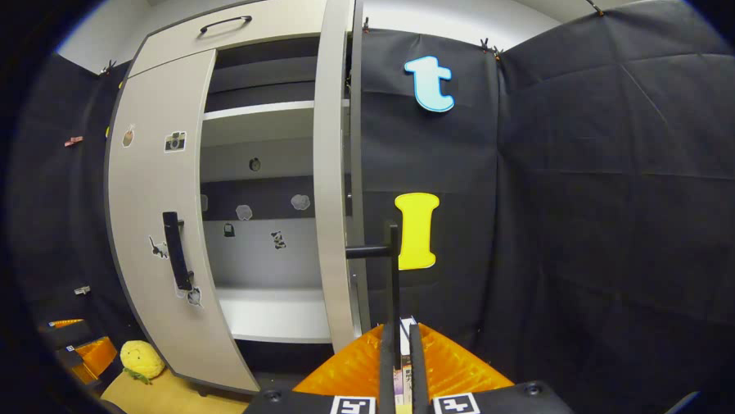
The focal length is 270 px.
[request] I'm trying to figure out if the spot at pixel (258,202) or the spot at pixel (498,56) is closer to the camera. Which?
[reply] The spot at pixel (258,202).
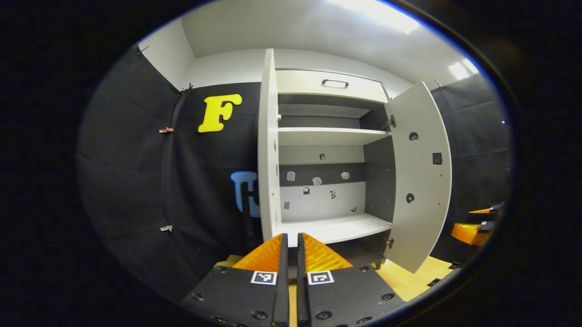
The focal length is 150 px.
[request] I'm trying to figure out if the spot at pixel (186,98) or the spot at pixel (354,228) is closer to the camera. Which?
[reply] The spot at pixel (354,228).
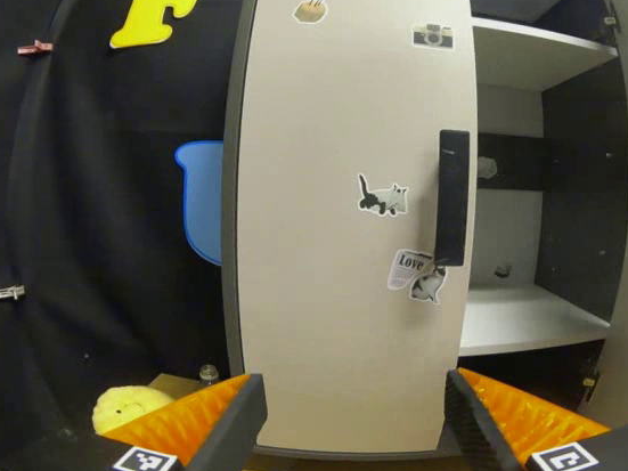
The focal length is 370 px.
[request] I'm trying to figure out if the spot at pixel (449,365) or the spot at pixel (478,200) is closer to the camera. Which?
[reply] The spot at pixel (449,365).
